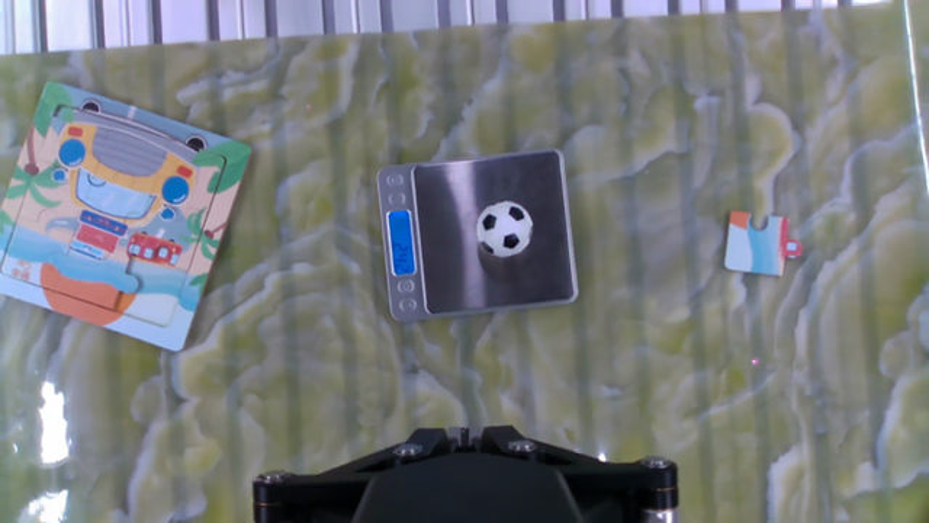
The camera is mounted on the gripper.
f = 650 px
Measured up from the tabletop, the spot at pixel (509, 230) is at 5.1 cm.
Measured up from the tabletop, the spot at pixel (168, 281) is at 0.0 cm.
